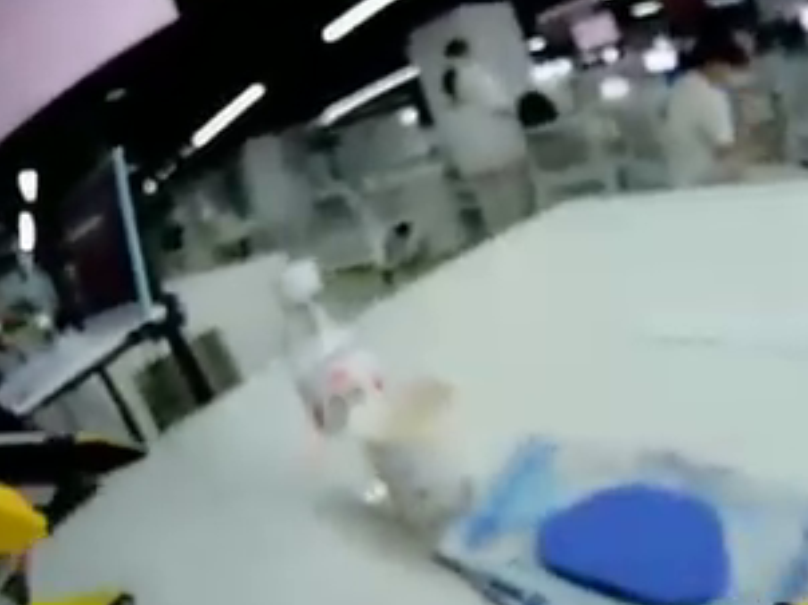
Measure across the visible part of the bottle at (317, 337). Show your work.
Actual span ≈ 10.2 cm
Opposite edges: (284, 271), (352, 407)
Span in the image = sqrt((352 - 284)^2 + (407 - 271)^2) = 152 px
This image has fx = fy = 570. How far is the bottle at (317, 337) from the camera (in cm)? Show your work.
Depth = focal length * actual span / span in the image = 570 * 10.2 / 152 = 38.2 cm
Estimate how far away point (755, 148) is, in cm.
237.0
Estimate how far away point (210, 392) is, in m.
0.946
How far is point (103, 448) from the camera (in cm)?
28.2
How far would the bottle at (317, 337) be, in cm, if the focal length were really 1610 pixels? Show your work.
Depth = focal length * actual span / span in the image = 1610 * 10.2 / 152 = 108.0 cm
